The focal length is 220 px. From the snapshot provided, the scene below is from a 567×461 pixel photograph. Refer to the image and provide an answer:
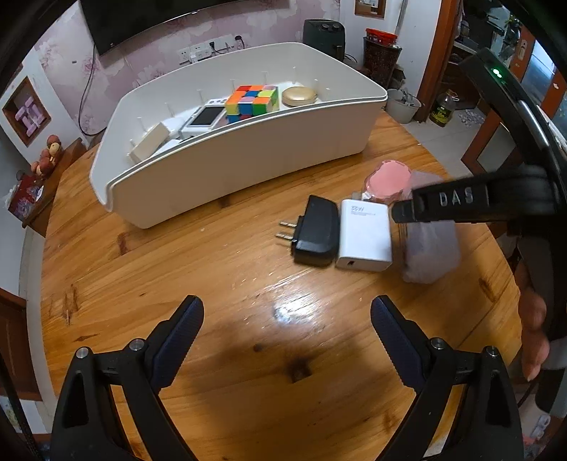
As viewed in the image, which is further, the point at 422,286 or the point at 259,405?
the point at 422,286

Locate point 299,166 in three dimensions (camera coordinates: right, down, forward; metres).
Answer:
(0.017, -0.068, 0.224)

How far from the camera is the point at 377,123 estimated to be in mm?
280

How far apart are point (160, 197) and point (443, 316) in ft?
0.936

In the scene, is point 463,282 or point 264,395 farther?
point 463,282

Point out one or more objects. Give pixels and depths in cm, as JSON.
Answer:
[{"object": "black plug adapter", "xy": [316, 230], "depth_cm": 17.5}, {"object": "beige block", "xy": [150, 140], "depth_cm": 23.3}, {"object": "colour cube", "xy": [253, 103], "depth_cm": 21.9}, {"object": "white bin", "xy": [248, 158], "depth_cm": 18.7}, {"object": "gold round case", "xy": [299, 96], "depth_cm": 28.8}]

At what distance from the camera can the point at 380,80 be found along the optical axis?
3.543ft

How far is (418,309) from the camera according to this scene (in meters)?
0.161

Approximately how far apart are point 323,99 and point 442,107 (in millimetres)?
1623

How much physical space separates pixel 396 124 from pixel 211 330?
363mm

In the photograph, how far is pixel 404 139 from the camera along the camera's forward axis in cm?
26.4

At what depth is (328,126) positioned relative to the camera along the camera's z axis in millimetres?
185

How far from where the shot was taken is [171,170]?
158mm

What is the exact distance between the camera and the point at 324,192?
22.2 cm

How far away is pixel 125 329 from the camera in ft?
0.526

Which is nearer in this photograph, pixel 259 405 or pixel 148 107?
pixel 259 405

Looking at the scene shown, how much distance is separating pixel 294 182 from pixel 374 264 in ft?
0.385

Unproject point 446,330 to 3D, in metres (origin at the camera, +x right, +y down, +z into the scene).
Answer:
(0.153, 0.092, 0.147)
